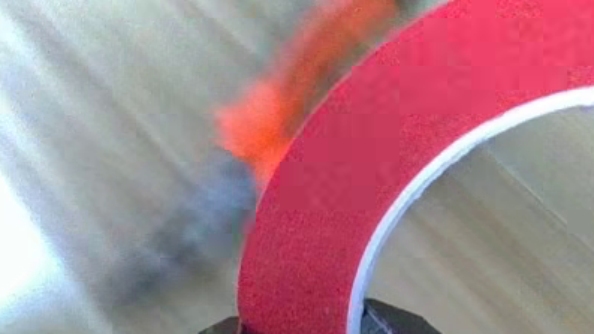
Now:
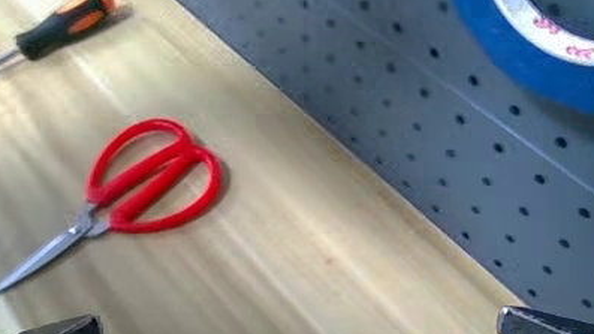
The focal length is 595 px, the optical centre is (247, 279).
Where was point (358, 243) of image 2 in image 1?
out of view
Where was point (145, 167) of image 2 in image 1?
out of view
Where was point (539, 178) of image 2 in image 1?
out of view
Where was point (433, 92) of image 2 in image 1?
out of view
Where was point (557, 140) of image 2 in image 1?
out of view
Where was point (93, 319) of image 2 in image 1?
on the gripper
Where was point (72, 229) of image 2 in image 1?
out of view
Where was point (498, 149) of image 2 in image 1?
out of view
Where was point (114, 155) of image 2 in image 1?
out of view
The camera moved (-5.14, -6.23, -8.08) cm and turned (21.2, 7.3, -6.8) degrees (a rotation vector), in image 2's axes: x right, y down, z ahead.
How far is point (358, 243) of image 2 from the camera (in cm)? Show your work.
In image 1: out of view, so can't triangulate
Depth ≈ 35.4 cm
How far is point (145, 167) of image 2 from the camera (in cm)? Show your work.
In image 1: out of view, so can't triangulate
Depth ≈ 38.8 cm
